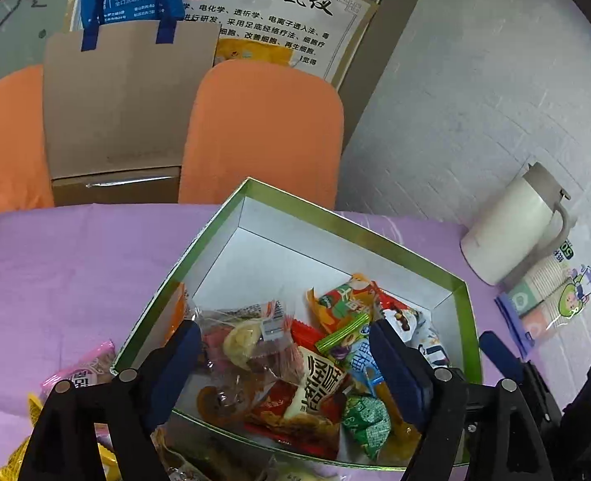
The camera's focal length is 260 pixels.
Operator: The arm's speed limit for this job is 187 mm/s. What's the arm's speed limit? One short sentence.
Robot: The arm's speed limit is 187 mm/s.
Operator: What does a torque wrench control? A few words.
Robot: How tightly a fastener is turned.
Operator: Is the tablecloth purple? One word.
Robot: Yes
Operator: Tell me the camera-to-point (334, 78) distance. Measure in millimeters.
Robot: 755 mm.
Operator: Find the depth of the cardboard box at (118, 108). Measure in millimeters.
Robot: 401 mm.
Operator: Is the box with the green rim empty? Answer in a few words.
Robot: No, it holds wrapped snacks.
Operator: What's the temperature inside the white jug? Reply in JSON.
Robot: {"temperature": null, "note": "can't tell from the photo"}
